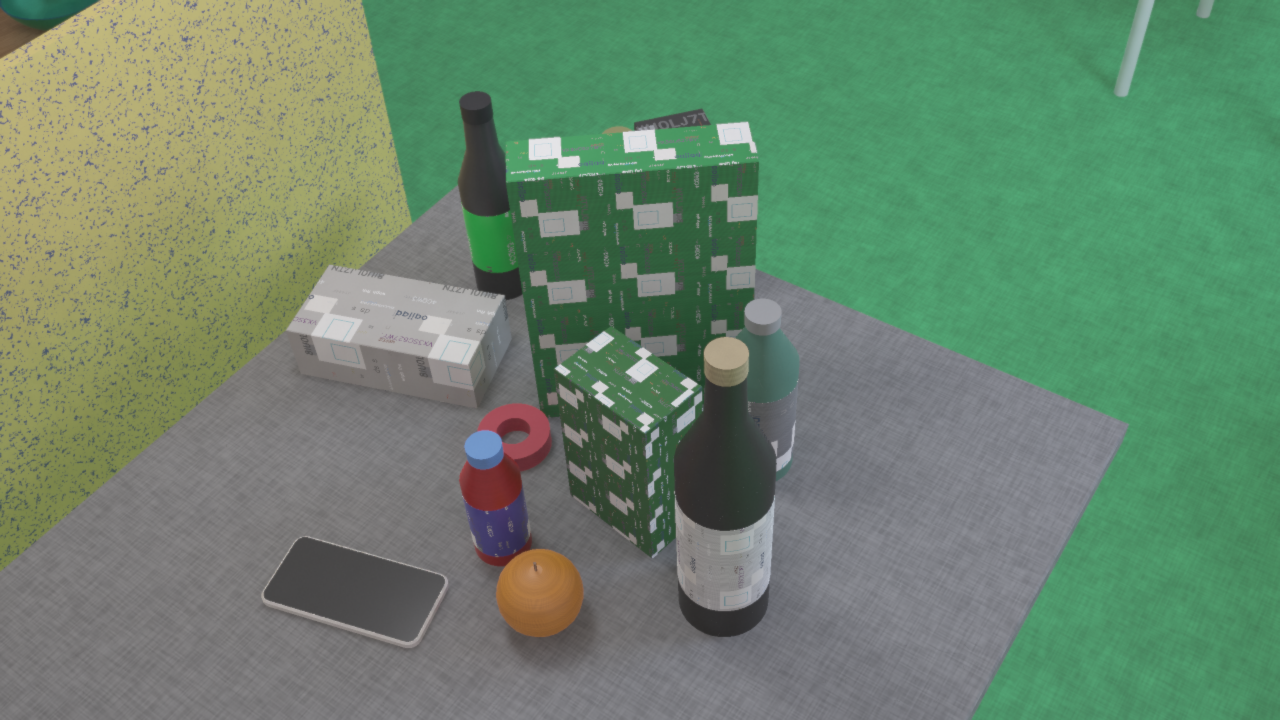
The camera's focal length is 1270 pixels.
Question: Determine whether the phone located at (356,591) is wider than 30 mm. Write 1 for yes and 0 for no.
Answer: 1

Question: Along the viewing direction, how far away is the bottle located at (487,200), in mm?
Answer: 1233

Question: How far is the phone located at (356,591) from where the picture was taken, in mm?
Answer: 1082

